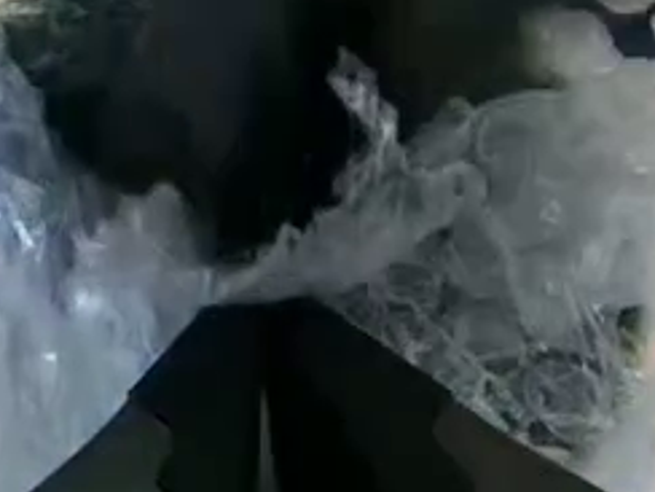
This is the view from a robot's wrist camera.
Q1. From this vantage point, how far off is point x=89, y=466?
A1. roughly 6.2 centimeters

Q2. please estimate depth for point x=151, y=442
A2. roughly 6.6 centimeters

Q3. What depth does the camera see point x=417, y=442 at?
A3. roughly 7.0 centimeters

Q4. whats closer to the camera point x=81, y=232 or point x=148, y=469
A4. point x=148, y=469

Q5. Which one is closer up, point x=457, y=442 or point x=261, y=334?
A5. point x=457, y=442

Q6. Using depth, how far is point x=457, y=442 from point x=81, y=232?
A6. roughly 8.0 centimeters

